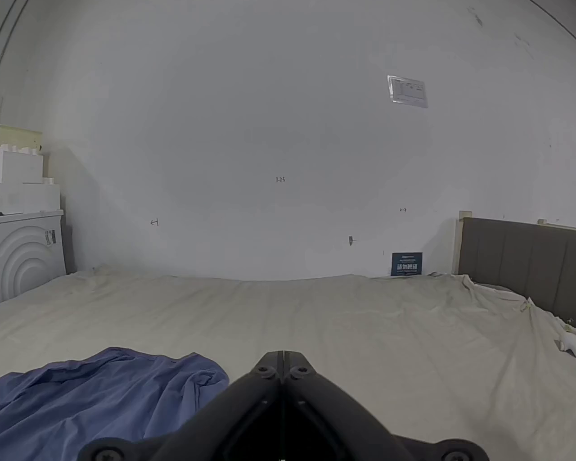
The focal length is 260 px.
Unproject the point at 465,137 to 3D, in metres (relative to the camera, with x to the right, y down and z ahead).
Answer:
(0.981, -0.525, 1.144)

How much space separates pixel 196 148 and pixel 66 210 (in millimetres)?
937

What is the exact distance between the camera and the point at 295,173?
1163 mm

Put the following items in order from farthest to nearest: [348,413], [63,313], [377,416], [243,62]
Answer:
[243,62], [63,313], [377,416], [348,413]

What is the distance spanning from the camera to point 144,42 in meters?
1.079

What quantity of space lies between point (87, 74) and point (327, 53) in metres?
1.461

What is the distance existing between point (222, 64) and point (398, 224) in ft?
3.941

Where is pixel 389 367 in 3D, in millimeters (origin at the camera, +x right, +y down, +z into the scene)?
(216, 284, 458)

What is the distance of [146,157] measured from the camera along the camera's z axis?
1148mm

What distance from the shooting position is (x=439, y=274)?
1119 mm

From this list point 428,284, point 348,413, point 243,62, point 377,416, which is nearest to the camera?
point 348,413

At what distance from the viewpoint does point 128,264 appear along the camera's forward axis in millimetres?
1196

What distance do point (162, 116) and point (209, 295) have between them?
932 mm

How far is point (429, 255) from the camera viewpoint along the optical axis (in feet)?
3.940

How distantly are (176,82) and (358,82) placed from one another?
0.930 meters

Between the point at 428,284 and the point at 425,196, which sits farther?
the point at 425,196

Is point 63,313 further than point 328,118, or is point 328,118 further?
point 328,118

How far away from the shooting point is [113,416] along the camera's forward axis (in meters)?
0.271

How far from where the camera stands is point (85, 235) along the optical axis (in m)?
1.182

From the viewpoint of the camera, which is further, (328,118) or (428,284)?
(328,118)

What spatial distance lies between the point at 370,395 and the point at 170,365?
38.2cm

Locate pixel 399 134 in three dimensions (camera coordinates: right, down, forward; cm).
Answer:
(55.8, -48.3, 114.8)

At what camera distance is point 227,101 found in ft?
3.696
